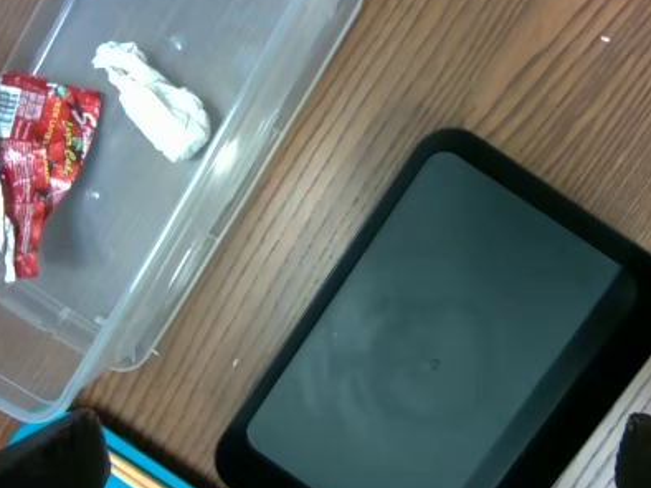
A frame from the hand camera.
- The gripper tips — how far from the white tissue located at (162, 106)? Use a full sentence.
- Distance from the claw tips to the white tissue located at (162, 106) is estimated at 0.298 m.
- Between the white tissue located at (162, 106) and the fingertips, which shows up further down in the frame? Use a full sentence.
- The fingertips are further down in the frame.
